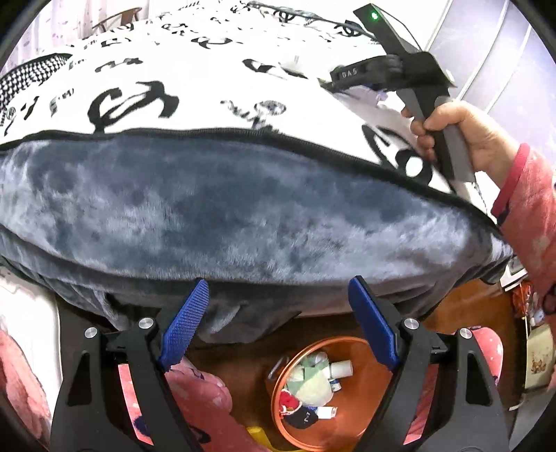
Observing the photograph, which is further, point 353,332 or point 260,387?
point 353,332

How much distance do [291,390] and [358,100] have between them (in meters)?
0.502

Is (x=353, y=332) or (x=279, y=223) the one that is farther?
(x=353, y=332)

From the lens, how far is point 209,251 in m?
0.109

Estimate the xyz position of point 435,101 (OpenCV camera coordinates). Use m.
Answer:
(0.154, -0.122, 0.141)

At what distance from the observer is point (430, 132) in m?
0.166

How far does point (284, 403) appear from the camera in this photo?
30.9 cm

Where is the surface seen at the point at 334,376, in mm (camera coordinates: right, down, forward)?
(123, 341, 387)

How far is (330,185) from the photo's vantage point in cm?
13.1

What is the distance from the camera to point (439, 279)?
0.193 m

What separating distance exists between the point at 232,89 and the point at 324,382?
20.73 inches

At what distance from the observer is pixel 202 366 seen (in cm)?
46.2

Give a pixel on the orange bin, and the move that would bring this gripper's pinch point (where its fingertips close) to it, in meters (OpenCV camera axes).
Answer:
(368,400), offset (0.190, 0.339, 0.183)

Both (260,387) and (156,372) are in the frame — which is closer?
(156,372)

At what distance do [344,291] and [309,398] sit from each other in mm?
351

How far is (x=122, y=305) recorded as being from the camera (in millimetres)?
153

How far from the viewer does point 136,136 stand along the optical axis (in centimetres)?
11.2

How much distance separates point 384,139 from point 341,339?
1.057 feet
